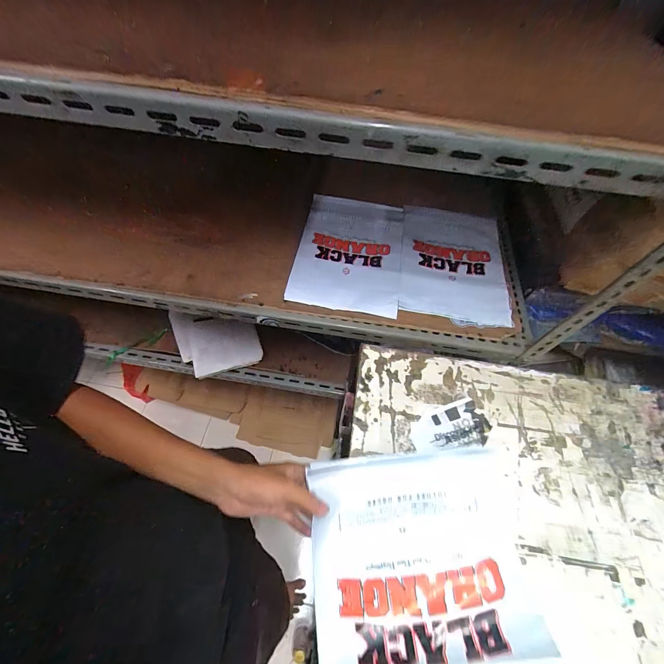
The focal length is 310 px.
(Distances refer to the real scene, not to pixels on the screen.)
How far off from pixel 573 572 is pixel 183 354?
1.106 m

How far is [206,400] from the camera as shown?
4.657ft

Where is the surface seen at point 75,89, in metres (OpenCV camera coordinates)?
(-0.298, -0.282, 0.361)

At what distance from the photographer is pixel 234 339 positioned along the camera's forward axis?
1069 millimetres

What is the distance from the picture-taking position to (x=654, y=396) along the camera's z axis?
661 mm

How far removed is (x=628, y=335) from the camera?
0.888 meters

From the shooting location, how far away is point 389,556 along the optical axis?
389 mm

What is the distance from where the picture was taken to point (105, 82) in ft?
1.178

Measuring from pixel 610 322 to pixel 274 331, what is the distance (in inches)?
39.35

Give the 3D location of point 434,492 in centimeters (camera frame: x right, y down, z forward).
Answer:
(13.4, 21.0, 40.6)

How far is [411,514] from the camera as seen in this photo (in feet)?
1.317

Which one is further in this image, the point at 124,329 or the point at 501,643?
the point at 124,329

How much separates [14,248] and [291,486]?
2.582 ft

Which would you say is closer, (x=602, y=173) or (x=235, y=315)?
(x=602, y=173)

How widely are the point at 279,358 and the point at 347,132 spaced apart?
31.10 inches

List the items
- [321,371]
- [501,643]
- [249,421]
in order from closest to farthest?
[501,643], [321,371], [249,421]

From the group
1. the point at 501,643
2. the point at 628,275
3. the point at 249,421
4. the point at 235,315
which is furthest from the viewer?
the point at 249,421

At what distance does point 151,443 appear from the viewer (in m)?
0.369

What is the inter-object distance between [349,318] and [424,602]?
1.562 ft

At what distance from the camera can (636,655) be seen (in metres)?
0.452

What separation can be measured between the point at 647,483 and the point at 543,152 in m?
0.642

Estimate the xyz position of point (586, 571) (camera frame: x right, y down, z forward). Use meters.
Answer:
(0.411, 0.386, 0.502)

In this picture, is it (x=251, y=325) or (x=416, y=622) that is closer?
(x=416, y=622)
